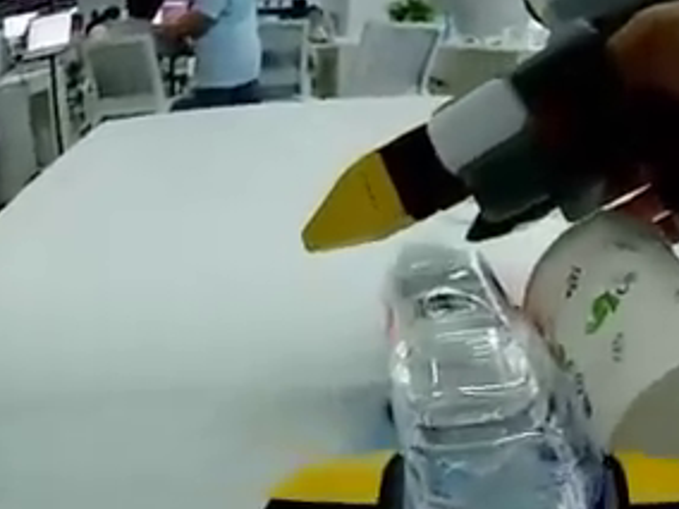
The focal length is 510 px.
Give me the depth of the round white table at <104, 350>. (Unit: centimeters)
about 25.3 centimeters
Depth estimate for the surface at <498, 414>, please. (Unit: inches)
about 5.4 inches
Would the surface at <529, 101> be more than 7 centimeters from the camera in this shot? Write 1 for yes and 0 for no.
1
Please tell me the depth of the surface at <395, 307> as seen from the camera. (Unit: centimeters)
about 18.8 centimeters
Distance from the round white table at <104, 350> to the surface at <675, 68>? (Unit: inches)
about 11.2 inches
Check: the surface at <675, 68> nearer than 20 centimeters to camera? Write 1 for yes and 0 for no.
1
